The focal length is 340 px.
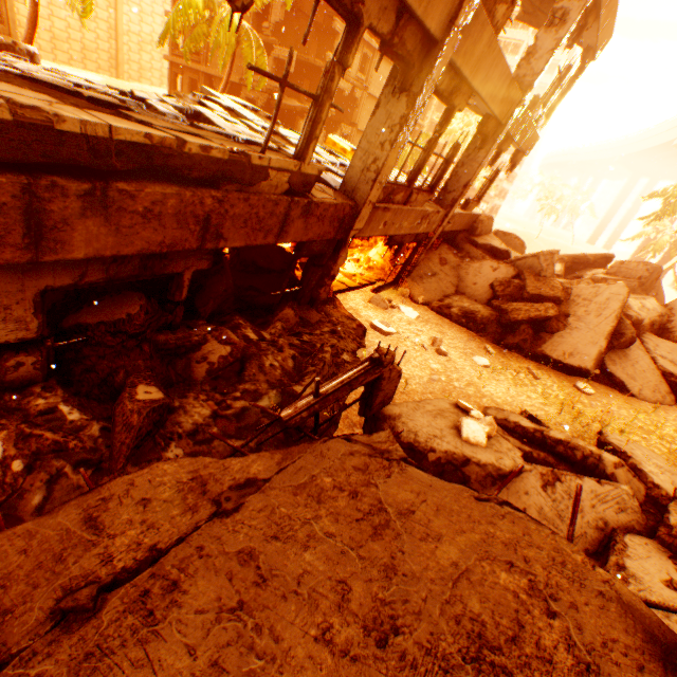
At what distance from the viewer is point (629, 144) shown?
179ft

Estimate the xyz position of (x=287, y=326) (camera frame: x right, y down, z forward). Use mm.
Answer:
(-952, -226, 6281)

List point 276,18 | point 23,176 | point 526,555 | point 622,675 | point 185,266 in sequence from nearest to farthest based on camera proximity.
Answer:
point 622,675
point 526,555
point 23,176
point 185,266
point 276,18

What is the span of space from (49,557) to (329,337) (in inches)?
192

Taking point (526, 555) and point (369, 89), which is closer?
point (526, 555)

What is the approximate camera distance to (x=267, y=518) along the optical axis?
230cm

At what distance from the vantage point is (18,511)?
2922mm

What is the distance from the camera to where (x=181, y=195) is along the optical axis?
3.24m

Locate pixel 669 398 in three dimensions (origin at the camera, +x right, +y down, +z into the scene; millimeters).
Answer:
(9666, 1748, 9898)

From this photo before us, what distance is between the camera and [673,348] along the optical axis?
11.5 m

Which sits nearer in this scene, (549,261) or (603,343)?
(603,343)

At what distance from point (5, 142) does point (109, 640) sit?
116 inches

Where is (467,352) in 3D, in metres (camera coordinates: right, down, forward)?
(3.47, 0.39, 9.14)

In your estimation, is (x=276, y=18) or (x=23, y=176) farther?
(x=276, y=18)

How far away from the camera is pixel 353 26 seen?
142 inches

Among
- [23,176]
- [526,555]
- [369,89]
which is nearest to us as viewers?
[526,555]

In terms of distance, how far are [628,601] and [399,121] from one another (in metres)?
5.77

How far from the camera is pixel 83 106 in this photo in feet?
10.8

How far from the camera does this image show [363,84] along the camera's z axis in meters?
31.6

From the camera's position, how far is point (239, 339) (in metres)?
5.19

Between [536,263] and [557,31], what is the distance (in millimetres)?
5678

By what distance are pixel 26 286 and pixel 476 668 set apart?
3.98 metres

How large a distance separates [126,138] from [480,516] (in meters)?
3.84
